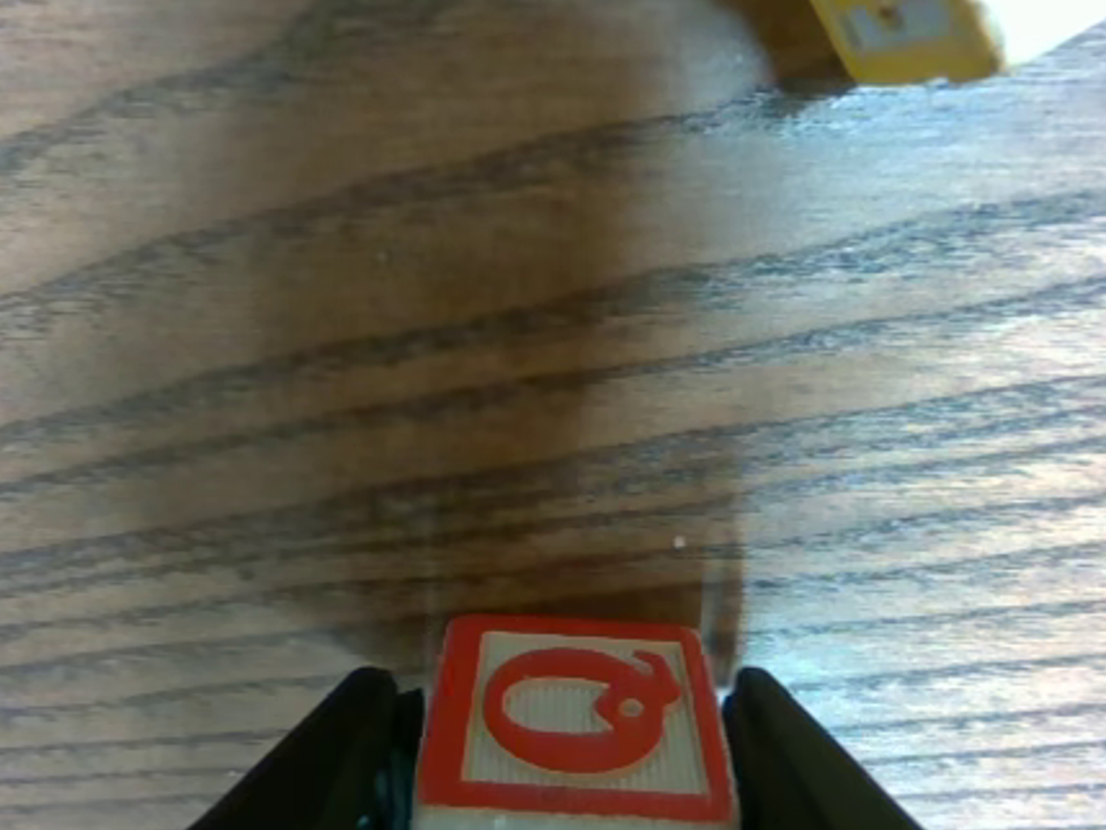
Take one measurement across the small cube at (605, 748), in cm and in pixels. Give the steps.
Physical size: about 2.8 cm
Opposite edges: (424, 748), (725, 748)
Size in pixels = 725 - 424 = 301 px
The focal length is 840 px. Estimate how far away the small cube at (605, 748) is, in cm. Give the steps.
Distance from the camera = focal length * physical size / size in pixels = 840 * 2.8 / 301 = 7.8 cm
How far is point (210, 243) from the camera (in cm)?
8.7
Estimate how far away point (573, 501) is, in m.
0.095
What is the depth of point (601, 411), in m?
0.091
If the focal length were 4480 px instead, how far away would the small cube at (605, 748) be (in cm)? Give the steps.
Distance from the camera = focal length * physical size / size in pixels = 4480 * 2.8 / 301 = 41.7 cm
